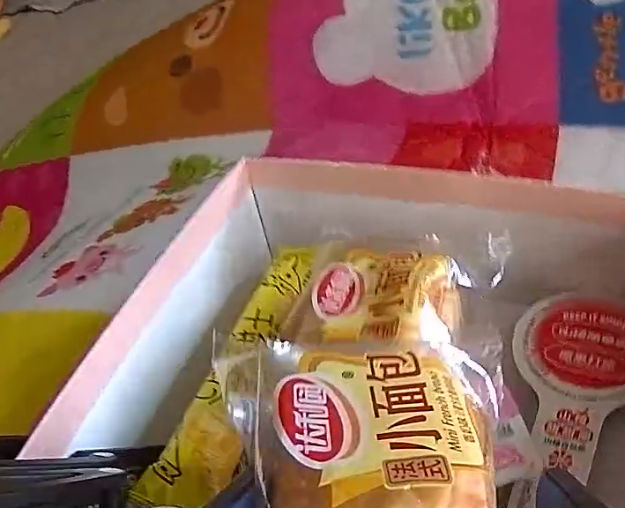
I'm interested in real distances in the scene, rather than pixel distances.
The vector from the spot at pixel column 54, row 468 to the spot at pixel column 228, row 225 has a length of 14 centimeters.
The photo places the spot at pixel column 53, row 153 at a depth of 55 centimeters.
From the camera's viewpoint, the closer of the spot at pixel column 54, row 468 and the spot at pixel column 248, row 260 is the spot at pixel column 54, row 468.
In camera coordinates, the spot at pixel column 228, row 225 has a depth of 28 centimeters.
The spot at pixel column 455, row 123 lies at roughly 40 centimeters from the camera.
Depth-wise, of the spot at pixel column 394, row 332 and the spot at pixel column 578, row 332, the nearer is the spot at pixel column 394, row 332.
